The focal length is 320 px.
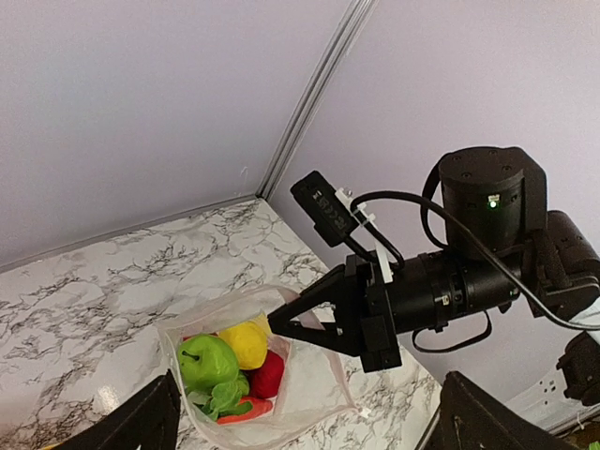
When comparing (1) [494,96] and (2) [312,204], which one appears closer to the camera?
(2) [312,204]

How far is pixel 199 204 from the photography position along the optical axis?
753 millimetres

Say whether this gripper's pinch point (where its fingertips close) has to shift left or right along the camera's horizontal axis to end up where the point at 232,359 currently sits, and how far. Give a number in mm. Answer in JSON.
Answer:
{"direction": "left", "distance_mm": 87}

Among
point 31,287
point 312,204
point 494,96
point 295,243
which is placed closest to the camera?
point 312,204

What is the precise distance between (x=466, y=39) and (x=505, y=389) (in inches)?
30.99

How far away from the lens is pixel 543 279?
176 mm

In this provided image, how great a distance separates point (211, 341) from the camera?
34.4cm

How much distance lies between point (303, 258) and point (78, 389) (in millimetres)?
568

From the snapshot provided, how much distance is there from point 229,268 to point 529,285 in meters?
0.563

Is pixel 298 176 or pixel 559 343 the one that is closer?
pixel 559 343

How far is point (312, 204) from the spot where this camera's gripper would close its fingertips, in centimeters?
14.6

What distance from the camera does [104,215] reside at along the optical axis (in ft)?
1.787

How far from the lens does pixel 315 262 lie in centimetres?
78.7

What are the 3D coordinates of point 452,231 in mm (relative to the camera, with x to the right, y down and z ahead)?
(98, 0, 197)

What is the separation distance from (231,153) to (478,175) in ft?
2.030

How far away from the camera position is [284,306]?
25.7 centimetres

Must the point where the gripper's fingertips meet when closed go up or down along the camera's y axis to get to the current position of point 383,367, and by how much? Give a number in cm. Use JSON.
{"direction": "down", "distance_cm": 4.2}

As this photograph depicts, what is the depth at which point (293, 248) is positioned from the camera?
784mm

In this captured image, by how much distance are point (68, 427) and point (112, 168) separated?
1.424 feet

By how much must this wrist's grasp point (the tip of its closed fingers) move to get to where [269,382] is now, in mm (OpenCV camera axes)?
(-56, 176, 347)

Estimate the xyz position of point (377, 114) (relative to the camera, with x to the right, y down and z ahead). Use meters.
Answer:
(0.157, -0.255, 0.651)

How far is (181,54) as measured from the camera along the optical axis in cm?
43.3

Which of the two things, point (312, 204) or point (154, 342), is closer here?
point (312, 204)

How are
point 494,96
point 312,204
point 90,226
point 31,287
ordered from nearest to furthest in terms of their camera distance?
point 312,204 < point 31,287 < point 494,96 < point 90,226

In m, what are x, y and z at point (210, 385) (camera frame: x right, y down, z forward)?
(-0.109, 0.177, 0.323)

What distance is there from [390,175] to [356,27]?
35.1cm

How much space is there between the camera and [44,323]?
37.7 centimetres
